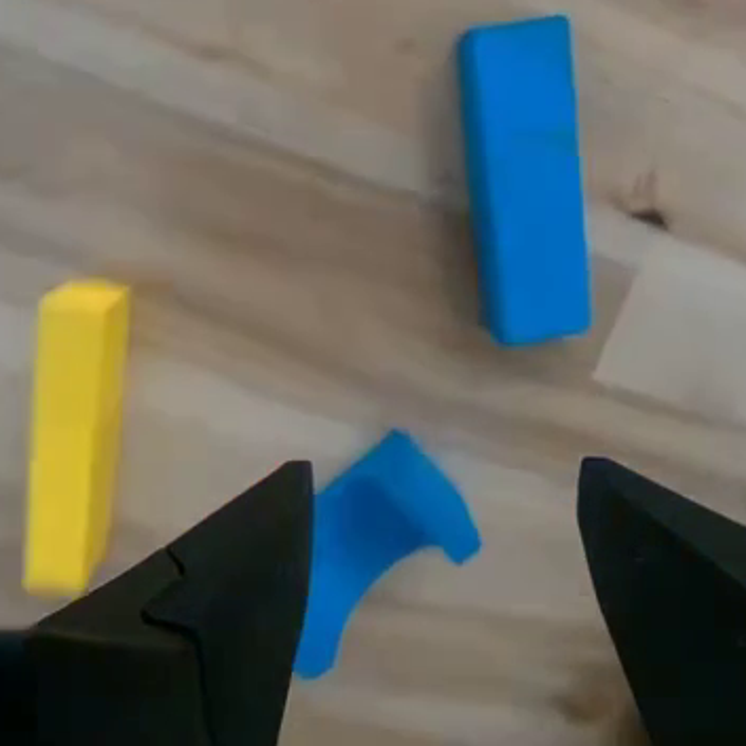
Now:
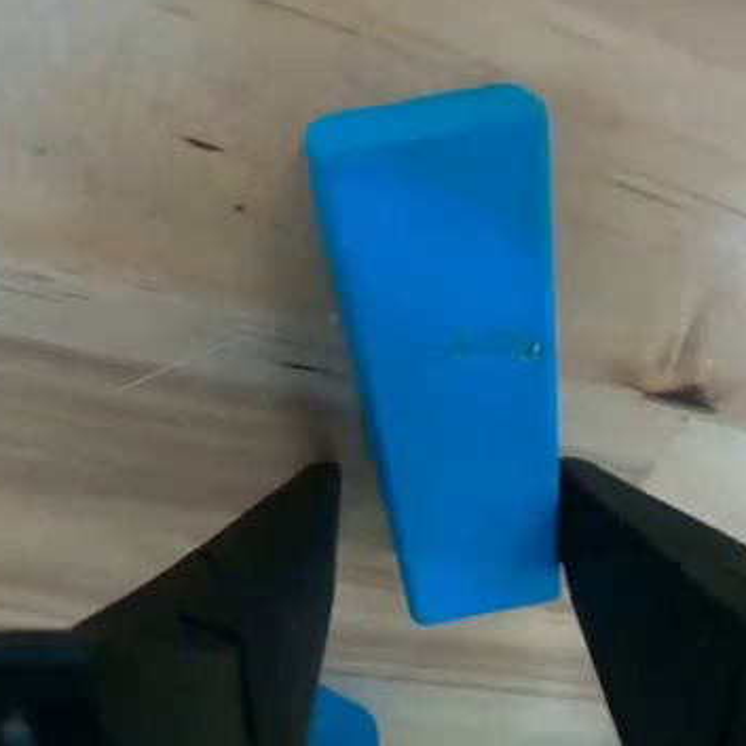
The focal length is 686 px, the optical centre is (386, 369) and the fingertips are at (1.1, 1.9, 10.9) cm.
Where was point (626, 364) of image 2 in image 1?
[614, 192]
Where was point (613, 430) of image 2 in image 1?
[612, 240]
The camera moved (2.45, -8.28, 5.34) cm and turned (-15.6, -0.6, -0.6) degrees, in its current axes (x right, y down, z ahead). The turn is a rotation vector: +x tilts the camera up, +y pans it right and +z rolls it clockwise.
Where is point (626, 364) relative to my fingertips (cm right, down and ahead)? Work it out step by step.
Same point in image 1: (614, 192)
Lens distortion: small
Without the rotation = (614, 192) rotated by (15.6, 0.6, 0.6) degrees = (653, -26)
Parallax in y = -26 - 364 = -390 px
Pixels from centre = -26 - 369 = -395 px
Depth = (focal length · move down - pixels from centre · move ahead) / parallax = (686 · (-8.28) - (-395) · 5.34) / (-390) = (-5680.08 - (-2109.3)) / (-390) = -3570.78 / (-390) = 9.2 cm
Right of the camera = (x - centre x) · depth / focal length = (626 - 386) · 9.2 / 686 = 3.2 cm
Down from the camera = (y - centre y) · depth / focal length = (364 - 369) · 9.2 / 686 = -0.1 cm
From the fingertips = (right, down, depth) - fingertips = (3.2, -0.1, 9.2) - (1.1, 1.9, 10.9) = (2.1, -2.0, -1.7) cm
Is that point where the fingertips would close? no
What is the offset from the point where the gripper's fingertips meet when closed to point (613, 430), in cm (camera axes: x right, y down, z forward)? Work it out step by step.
Same point in image 1: (612, 240)
Lens distortion: small
Without the rotation = (612, 240) rotated by (15.6, 0.6, 0.6) degrees = (645, 33)
Parallax in y = 33 - 430 = -397 px
Pixels from centre = 33 - 369 = -336 px
Depth = (focal length · move down - pixels from centre · move ahead) / parallax = (686 · (-8.28) - (-336) · 5.34) / (-397) = (-5680.08 - (-1794.24)) / (-397) = -3885.84 / (-397) = 9.8 cm
Right of the camera = (x - centre x) · depth / focal length = (613 - 386) · 9.8 / 686 = 3.2 cm
Down from the camera = (y - centre y) · depth / focal length = (430 - 369) · 9.8 / 686 = 0.9 cm
From the fingertips = (right, down, depth) - fingertips = (3.2, 0.9, 9.8) - (1.1, 1.9, 10.9) = (2.1, -1.0, -1.1) cm
Is that point where the fingertips would close? maybe
